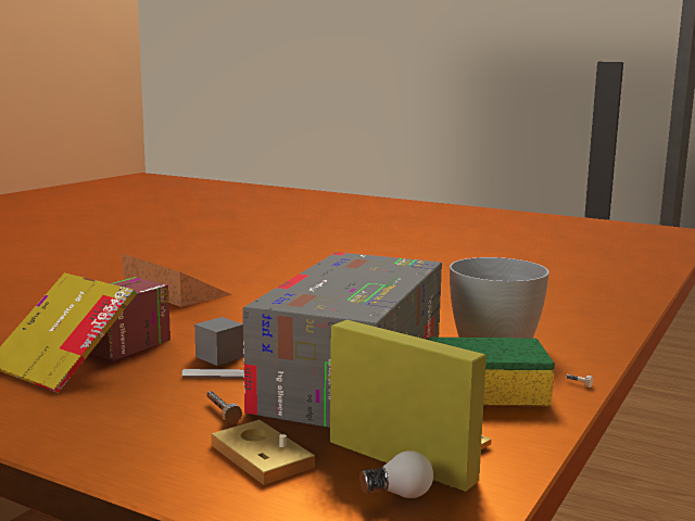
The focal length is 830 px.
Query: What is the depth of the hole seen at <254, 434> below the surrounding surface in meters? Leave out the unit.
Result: 0.005
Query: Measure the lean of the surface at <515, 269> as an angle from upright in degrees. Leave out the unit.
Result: 3
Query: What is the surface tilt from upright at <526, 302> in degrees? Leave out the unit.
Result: 6
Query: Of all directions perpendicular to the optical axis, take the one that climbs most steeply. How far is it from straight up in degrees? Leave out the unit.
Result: 14
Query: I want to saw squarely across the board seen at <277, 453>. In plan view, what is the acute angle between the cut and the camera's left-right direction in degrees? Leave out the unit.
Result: 38
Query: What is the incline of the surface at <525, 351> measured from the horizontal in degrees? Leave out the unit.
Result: 0
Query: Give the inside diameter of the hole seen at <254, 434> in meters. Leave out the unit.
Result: 0.020
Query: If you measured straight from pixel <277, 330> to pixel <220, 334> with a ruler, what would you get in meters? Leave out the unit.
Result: 0.135
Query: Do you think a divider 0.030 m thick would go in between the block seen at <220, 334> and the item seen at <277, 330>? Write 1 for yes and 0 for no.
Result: 1
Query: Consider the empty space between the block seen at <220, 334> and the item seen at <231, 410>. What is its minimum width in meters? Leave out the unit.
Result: 0.080
